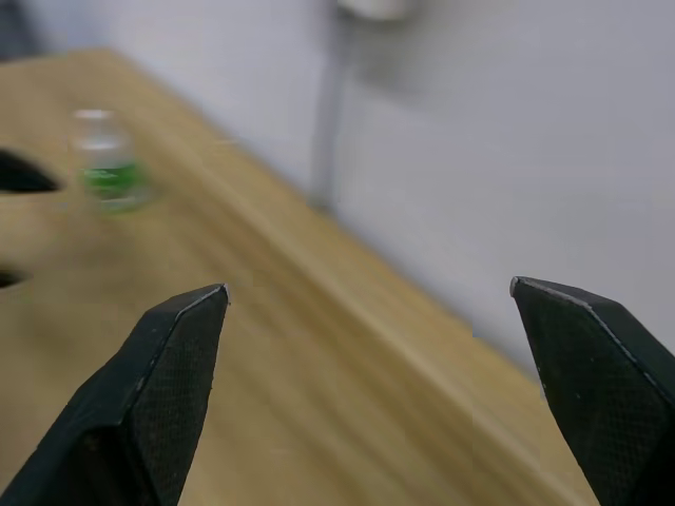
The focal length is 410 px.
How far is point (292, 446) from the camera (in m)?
0.225
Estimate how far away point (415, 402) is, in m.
0.251
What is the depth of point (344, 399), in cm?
24.9
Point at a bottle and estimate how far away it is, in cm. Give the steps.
Pixel: (113, 178)
Endpoints: (86, 166), (132, 150)
Apparent span = √((132 - 86)² + (166 - 150)²) = 49 px
Real span ≈ 3.5 cm
Depth = focal length × real span / apparent span = 410 × 3.5 / 49 = 29.3 cm
